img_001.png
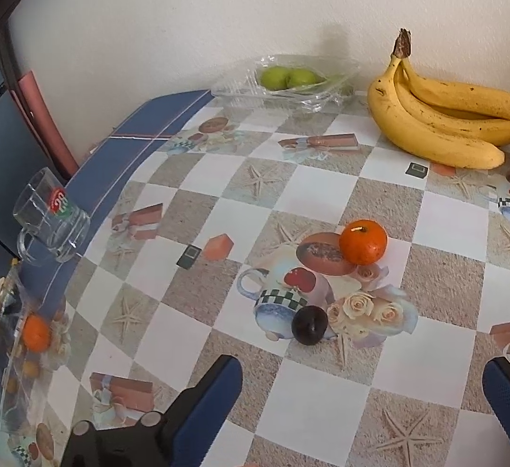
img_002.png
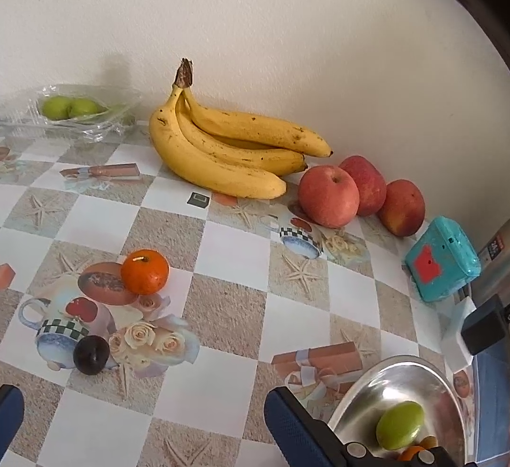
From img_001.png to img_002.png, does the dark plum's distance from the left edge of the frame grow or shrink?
Shrink.
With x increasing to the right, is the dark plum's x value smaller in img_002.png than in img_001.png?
Yes.
